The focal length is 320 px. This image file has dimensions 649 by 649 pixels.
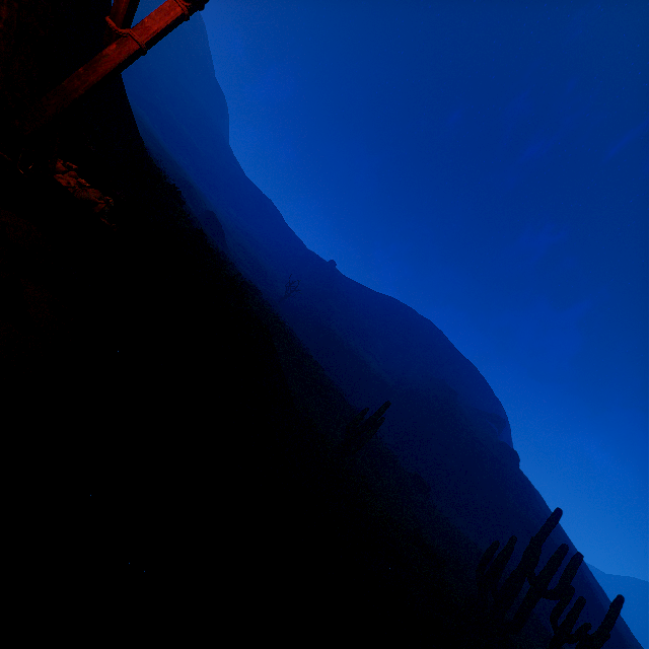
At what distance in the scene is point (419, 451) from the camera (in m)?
44.7

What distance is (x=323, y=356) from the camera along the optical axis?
51.6 meters

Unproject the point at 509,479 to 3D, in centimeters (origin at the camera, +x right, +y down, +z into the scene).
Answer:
(2852, 2383, 5000)

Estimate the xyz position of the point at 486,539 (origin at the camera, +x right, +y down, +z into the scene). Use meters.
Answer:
(18.47, 24.61, 37.06)

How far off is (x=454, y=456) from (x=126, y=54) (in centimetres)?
5263

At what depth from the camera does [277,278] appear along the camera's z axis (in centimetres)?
7431

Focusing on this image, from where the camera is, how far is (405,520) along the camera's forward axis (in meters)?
19.1

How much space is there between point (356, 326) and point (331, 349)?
71.2 ft

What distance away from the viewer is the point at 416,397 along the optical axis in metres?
58.2

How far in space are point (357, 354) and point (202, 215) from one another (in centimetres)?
3516

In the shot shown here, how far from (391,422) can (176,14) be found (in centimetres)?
4939

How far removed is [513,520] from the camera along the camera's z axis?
40.2 m

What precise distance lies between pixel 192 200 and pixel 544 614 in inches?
2686

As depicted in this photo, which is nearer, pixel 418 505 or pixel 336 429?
pixel 336 429

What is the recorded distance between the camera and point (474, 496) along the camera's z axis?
42.0 metres

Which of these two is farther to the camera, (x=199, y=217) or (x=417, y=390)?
(x=417, y=390)

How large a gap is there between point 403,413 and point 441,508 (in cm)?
1670

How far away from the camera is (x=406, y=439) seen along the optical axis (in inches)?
1810

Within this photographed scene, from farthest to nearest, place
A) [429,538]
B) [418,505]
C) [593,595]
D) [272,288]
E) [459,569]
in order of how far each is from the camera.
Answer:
[272,288] > [593,595] > [418,505] > [429,538] > [459,569]

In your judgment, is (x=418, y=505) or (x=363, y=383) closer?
(x=418, y=505)

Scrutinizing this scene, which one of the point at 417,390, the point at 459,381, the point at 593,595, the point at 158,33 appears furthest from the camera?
the point at 459,381

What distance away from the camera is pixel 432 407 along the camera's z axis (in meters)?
56.1

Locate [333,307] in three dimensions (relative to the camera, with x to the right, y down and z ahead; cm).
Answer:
(196, -380, 7375)
